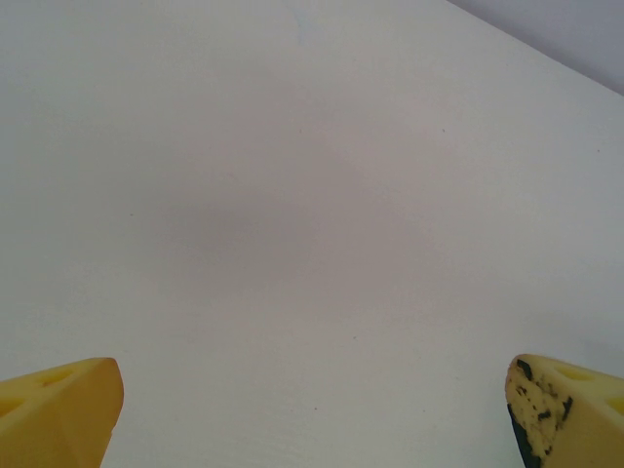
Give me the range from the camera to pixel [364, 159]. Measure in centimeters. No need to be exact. Relative to the camera, pixel [364, 159] sits at a depth of 29 cm.
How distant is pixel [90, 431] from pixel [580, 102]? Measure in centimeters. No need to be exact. Pixel [580, 102] and pixel [90, 431] are 52 cm apart.
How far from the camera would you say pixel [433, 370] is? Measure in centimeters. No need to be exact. In camera coordinates, pixel [433, 370] has a depth of 25 cm.
